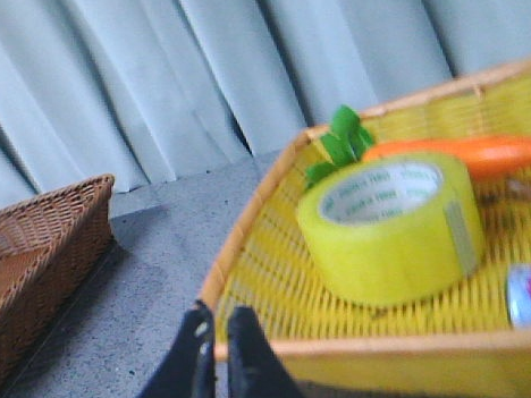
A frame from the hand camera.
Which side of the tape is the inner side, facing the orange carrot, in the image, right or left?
right
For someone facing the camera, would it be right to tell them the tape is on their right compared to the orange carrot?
yes
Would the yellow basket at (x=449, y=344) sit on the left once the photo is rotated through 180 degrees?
yes
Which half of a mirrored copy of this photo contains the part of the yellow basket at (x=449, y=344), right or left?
left
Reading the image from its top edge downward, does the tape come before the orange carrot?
no
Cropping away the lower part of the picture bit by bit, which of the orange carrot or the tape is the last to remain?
the orange carrot
